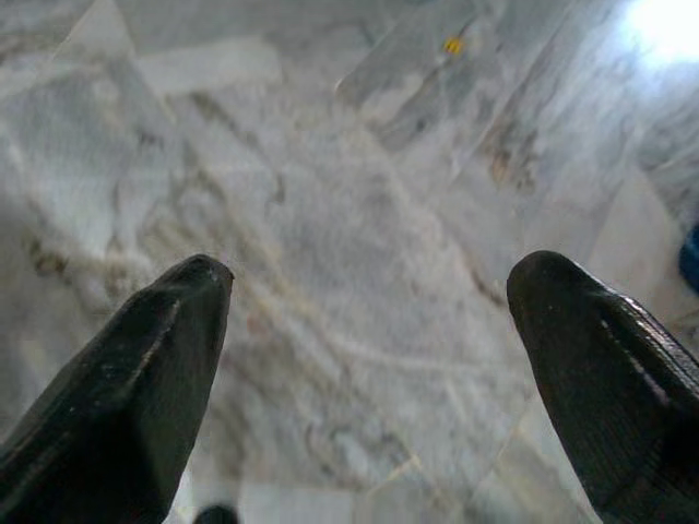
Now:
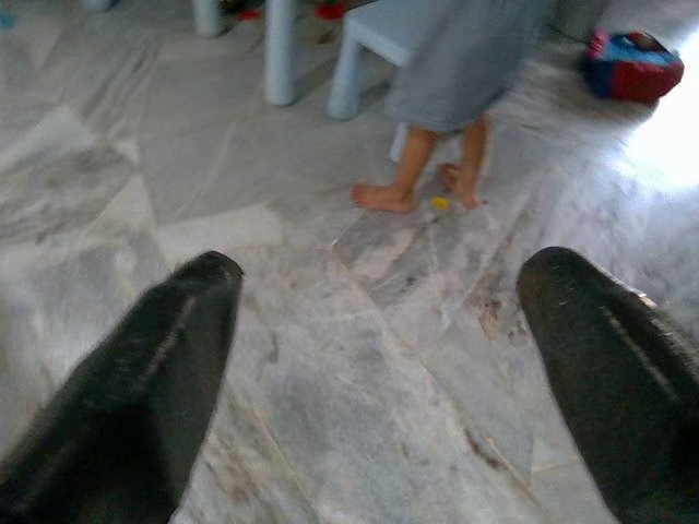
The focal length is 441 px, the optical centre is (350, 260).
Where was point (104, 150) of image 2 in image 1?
out of view
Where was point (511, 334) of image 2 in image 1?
[519, 184]
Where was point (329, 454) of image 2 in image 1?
[341, 291]
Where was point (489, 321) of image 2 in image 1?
[499, 170]
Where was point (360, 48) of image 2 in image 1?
out of view
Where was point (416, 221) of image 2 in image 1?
[427, 63]
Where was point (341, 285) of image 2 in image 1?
[348, 128]
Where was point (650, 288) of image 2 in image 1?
[655, 149]
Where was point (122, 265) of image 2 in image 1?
[103, 96]
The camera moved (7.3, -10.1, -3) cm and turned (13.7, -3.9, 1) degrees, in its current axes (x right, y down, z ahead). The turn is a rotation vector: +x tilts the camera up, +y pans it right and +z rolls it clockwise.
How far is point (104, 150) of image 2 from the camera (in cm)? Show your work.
Match in image 1: out of view, so can't triangulate
Estimated depth ≈ 105.5 cm
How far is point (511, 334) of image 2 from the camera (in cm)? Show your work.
Match in image 1: (519, 184)
Lens distortion: small
Corrected for the turn = (519, 184) rotated by (-13.7, 3.9, -1) degrees = (552, 286)
Parallax in y = 286 - 334 = -48 px
Pixels from centre = 286 - 260 = 26 px
Depth = (focal length × move down - pixels from centre × move ahead) / parallax = (441 × (-10.1) - 26 × (-3)) / (-48) = (-4454.1 - (-78)) / (-48) = -4376.1 / (-48) = 91.2 cm
